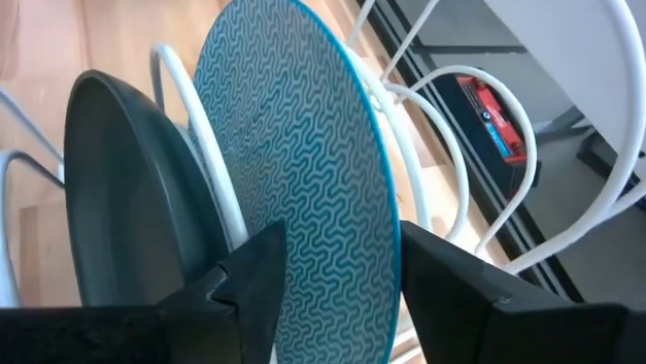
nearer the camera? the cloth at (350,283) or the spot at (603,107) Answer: Cloth not visible
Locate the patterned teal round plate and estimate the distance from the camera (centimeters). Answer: (291,172), 10.9 centimeters
